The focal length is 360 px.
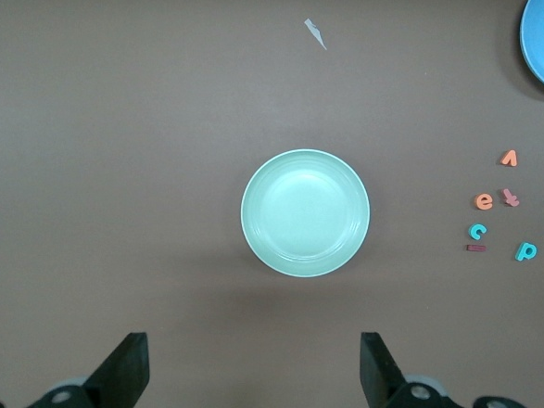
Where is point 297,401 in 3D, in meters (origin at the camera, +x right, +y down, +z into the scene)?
(0.044, 0.337, 0.606)

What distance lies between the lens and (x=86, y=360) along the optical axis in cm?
60.8

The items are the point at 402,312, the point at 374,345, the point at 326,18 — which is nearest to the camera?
the point at 374,345

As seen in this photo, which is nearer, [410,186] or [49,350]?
[410,186]

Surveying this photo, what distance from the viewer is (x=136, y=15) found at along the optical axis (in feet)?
1.816

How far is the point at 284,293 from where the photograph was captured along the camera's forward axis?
589mm

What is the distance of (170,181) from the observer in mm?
576

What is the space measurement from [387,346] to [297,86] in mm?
449

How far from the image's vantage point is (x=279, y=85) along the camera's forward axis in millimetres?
559

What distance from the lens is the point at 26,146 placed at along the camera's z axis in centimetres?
57.7

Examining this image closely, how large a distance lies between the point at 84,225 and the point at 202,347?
278 millimetres

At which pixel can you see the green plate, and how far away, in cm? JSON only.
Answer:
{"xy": [305, 212], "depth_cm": 57.1}

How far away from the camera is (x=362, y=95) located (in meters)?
0.557

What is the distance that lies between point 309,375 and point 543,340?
39.4 centimetres

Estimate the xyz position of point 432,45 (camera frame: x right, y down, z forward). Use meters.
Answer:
(0.248, -0.244, 0.547)

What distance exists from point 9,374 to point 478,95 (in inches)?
35.33

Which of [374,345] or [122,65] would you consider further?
[122,65]

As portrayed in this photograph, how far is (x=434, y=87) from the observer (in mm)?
553
